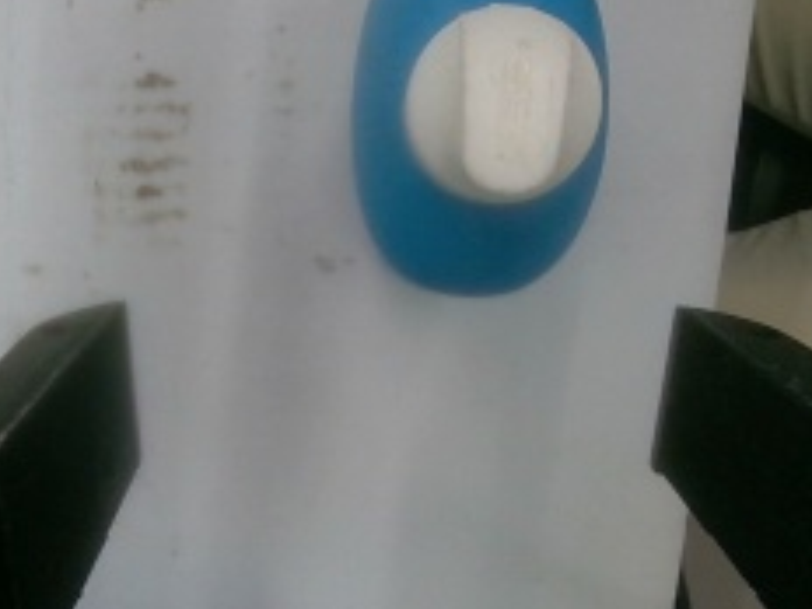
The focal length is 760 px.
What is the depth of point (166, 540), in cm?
33.6
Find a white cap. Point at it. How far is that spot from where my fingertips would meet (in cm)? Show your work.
Where the fingertips would meet: pixel (391, 369), depth ≈ 11.2 cm
White cap: pixel (505, 82), depth ≈ 12.0 cm
Forward = object depth - fingertip depth = 12.0 - 11.2 = 0.8 cm
Right of the fingertips ≈ 1.9 cm
Down from the fingertips ≈ -4.5 cm
Straight-line distance = sqrt(forward^2 + right^2 + down^2) = sqrt(0.8^2 + 1.9^2 + (-4.5)^2) = 4.9 cm
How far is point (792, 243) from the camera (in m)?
0.460
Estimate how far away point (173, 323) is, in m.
0.324
